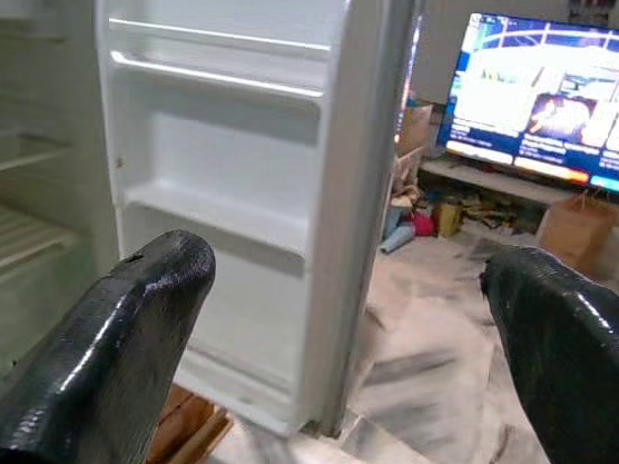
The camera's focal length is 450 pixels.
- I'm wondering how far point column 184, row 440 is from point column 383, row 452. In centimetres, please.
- 47.2 centimetres
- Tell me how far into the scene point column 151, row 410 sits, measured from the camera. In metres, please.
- 0.073 metres
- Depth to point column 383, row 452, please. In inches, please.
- 42.5 inches
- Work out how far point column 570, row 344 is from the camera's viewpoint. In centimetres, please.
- 7.3 centimetres
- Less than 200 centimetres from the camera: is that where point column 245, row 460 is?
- yes
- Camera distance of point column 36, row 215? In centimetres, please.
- 84.2 centimetres
